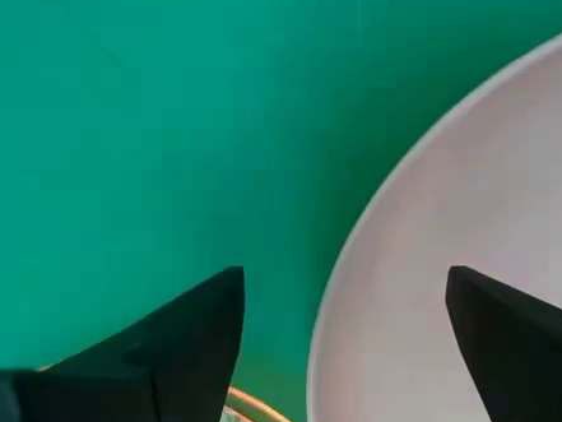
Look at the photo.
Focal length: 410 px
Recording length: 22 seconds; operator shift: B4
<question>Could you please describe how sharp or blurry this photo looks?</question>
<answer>The photo is rather soft and slightly blurry, with little fine detail.</answer>
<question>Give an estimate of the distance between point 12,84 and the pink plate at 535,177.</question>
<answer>Approx. 0.152m.</answer>
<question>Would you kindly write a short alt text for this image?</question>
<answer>Two dark gripper fingers above a green surface with a pale, round, plate-like object on the right.</answer>
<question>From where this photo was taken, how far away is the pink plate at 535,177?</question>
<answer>Approx. 0.117m.</answer>
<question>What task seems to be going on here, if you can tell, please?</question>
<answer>Possibly handling dishes, but it's unclear</answer>
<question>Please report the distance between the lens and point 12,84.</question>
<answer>Approx. 0.120m.</answer>
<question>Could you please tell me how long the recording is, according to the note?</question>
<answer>The recording is 22 seconds long.</answer>
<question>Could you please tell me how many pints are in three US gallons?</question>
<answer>24 pints</answer>
